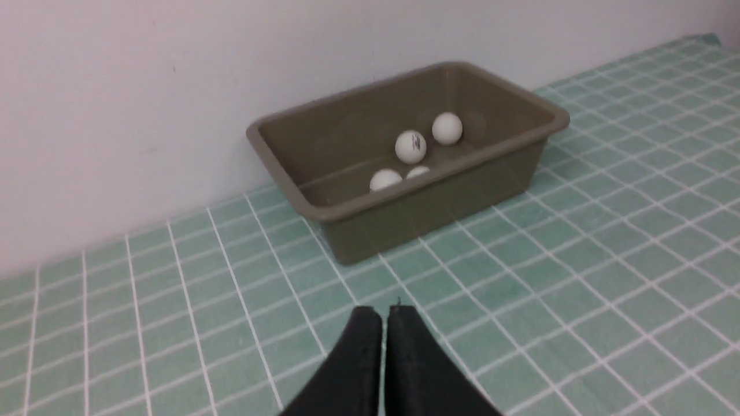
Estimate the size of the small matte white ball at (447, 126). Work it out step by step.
Physical span ≈ 4.2 cm
Opposite edges: (447, 112), (447, 145)
Span in pixels = 145 - 112 = 33 px
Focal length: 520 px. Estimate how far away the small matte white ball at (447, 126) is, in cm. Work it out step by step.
Distance = focal length · physical span / span in pixels = 520 · 4.2 / 33 = 66.2 cm
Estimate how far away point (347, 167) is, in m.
0.662
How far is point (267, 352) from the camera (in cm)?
45.4
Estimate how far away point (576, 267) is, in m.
0.494
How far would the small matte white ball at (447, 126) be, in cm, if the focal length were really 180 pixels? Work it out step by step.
Distance = focal length · physical span / span in pixels = 180 · 4.2 / 33 = 22.9 cm
